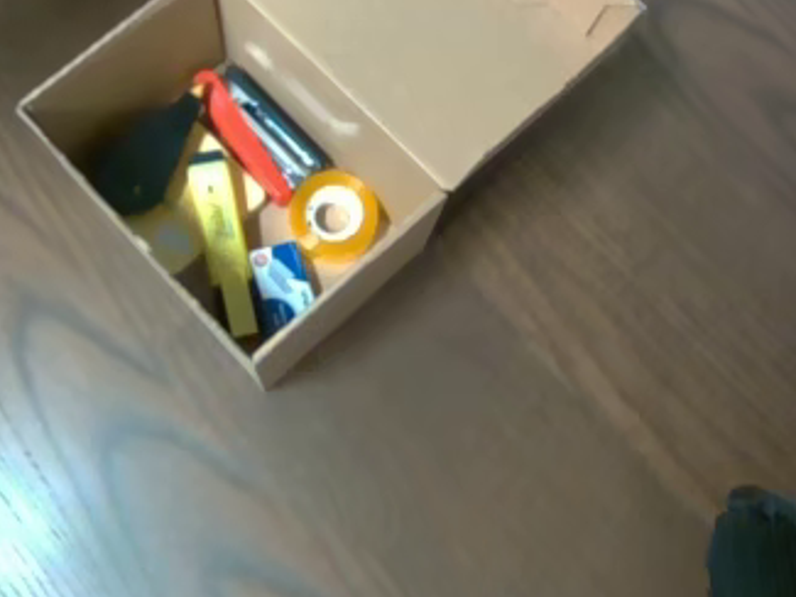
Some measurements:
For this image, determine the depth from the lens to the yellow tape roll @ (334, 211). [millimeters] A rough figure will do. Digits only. 501
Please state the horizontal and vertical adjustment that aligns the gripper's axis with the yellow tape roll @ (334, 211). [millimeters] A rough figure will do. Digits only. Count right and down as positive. (7, 109)
